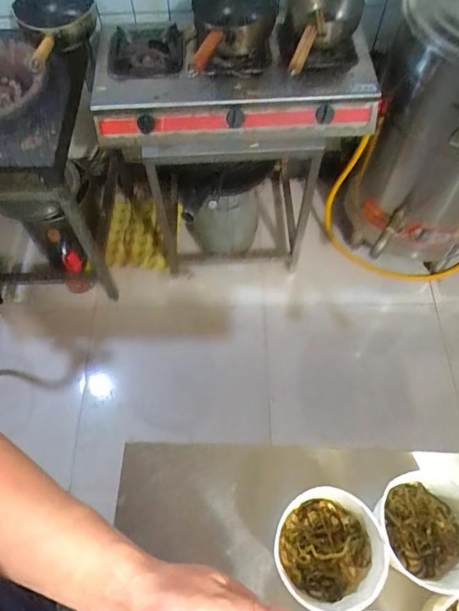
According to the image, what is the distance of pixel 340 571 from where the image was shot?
509mm

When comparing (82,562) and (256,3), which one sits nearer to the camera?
(82,562)

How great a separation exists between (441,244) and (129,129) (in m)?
0.98

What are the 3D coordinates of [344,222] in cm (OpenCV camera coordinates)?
(41.6, -30.3, 162.8)

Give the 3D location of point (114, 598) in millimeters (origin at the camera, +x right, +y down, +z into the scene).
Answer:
(-87, 223, 341)

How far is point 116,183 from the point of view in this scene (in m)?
1.73

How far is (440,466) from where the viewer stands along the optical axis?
58.3 cm

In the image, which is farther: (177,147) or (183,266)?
(183,266)

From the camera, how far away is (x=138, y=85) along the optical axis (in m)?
1.11

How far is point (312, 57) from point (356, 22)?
0.16m

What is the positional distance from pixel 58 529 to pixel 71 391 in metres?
1.22

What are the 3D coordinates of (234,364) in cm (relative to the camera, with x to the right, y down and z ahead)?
(1.8, 20.3, 155.7)

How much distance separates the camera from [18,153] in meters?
1.06

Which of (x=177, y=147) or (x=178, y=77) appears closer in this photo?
(x=178, y=77)

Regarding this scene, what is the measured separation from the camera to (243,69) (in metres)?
1.11

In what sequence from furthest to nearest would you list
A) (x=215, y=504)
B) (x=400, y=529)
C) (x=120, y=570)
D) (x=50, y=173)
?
(x=50, y=173) > (x=215, y=504) > (x=400, y=529) > (x=120, y=570)

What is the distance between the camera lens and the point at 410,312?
157.7 cm

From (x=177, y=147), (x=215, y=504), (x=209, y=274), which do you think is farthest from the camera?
(x=209, y=274)

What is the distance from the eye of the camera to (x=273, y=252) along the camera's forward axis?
1.72 metres

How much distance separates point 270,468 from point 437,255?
45.72 inches

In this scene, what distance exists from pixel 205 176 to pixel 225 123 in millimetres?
275

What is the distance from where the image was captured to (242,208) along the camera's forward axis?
155.5 cm

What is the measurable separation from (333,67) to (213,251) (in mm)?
711
